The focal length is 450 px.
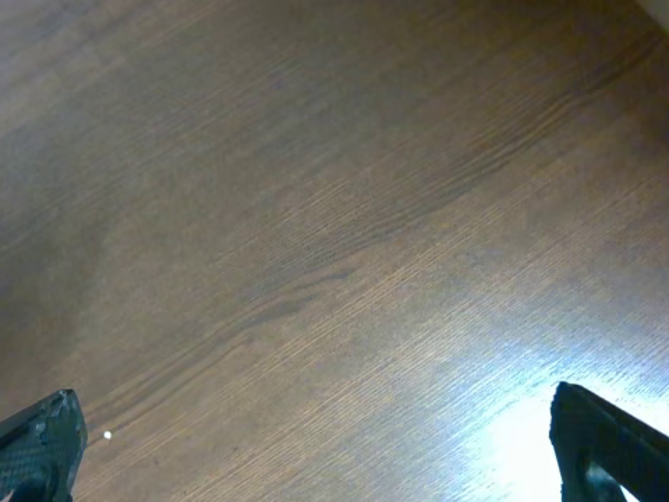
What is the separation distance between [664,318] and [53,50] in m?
0.574

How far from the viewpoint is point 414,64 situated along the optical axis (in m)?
0.417

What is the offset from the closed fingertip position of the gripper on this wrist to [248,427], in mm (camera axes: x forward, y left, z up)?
(242, 57, -98)

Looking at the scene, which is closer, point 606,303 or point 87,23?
point 606,303

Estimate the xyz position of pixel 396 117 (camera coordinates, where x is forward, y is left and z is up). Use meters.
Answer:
(0.403, -0.054, 0.117)

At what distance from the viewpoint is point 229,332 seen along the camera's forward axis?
35.1 centimetres

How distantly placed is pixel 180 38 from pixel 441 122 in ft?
0.823

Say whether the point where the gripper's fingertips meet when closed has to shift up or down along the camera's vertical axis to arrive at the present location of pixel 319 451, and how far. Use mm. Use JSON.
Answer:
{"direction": "down", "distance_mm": 114}

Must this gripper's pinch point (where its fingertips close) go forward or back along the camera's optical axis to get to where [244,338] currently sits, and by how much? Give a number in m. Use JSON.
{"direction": "forward", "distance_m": 0.256}

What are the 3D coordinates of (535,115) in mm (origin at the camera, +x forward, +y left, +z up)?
(413, -177, 120)

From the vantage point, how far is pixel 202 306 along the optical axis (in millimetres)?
354

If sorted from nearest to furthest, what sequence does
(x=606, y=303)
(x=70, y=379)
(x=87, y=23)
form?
(x=70, y=379) → (x=606, y=303) → (x=87, y=23)

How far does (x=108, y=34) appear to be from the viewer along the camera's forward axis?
1.328 ft

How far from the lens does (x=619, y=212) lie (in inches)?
15.59

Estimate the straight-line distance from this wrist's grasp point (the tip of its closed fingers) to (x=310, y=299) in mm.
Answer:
267

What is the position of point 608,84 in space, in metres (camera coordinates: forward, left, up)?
(0.425, -0.246, 0.151)

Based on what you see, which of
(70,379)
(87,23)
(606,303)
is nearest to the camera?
(70,379)

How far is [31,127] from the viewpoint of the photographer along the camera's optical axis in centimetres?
37.9

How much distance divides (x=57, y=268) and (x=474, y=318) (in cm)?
33.9

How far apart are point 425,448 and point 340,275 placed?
0.144 meters

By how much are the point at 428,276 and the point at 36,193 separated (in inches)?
13.25

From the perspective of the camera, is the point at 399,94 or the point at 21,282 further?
the point at 399,94

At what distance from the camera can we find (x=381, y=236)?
37.7cm

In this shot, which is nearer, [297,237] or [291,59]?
[297,237]

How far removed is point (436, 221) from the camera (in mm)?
383

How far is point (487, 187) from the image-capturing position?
1.291 ft

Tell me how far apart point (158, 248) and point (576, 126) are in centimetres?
37.6
